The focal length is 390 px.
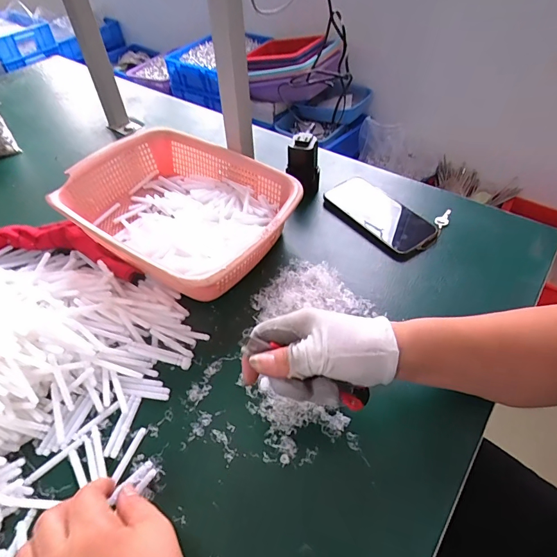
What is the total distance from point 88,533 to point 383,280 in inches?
14.86

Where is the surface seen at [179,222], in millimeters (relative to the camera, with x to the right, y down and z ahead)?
(-134, -76, 521)

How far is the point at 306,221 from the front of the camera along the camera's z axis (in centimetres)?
56.9

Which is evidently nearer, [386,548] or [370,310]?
[386,548]

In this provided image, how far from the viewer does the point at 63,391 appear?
1.247 ft

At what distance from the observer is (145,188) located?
0.595 meters

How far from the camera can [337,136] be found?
153.0 centimetres

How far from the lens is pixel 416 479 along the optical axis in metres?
0.332

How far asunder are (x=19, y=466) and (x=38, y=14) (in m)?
2.173

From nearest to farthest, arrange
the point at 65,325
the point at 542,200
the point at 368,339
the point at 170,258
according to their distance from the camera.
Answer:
1. the point at 368,339
2. the point at 65,325
3. the point at 170,258
4. the point at 542,200

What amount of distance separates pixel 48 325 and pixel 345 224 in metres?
0.388

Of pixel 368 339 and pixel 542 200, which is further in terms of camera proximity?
pixel 542 200

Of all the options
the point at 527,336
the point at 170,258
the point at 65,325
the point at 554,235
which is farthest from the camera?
the point at 554,235

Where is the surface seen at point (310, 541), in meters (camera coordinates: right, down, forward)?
(0.026, 0.210, 0.308)

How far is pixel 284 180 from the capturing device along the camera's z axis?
0.510 m

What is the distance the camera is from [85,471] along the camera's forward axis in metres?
0.348

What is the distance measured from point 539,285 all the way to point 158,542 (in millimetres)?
477

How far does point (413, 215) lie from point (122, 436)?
45.0 centimetres

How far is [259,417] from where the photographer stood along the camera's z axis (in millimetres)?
373

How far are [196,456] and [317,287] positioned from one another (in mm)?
220

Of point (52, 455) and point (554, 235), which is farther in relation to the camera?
point (554, 235)

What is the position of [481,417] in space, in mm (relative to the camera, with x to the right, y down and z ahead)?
(189, 130, 360)

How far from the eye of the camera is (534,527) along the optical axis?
1.381ft
